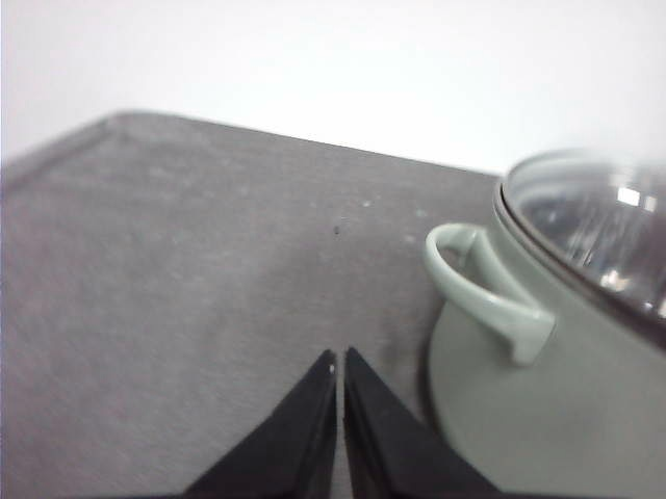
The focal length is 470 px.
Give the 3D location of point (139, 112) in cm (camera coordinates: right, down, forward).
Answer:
(-31.7, -20.9, 73.0)

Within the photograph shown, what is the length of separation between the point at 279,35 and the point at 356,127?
0.547ft

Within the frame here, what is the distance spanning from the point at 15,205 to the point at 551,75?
0.668m

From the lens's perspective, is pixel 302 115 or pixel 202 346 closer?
pixel 202 346

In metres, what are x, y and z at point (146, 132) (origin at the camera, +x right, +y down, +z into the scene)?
(-0.278, -0.162, 0.661)

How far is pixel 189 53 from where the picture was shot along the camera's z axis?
681 millimetres

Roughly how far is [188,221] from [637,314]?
0.386 meters

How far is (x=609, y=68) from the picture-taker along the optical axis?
66.3cm

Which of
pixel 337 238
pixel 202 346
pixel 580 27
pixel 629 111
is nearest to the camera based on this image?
pixel 202 346

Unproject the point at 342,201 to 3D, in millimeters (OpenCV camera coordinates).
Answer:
(-4, -57, 561)

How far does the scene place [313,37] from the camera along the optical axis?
66.4 cm

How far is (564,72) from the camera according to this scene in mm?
669

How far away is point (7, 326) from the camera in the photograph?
295 millimetres

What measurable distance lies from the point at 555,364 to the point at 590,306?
28 mm

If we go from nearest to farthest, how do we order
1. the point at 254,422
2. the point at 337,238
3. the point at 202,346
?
1. the point at 254,422
2. the point at 202,346
3. the point at 337,238

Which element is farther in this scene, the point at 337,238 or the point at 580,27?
the point at 580,27

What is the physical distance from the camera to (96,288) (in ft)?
1.123

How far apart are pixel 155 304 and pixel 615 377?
0.948 feet

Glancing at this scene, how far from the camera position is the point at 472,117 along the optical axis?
2.317 ft

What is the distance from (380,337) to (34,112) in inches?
26.74

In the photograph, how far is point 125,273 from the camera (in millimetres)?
363

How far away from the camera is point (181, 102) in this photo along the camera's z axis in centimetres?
71.3

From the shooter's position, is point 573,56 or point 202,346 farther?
point 573,56
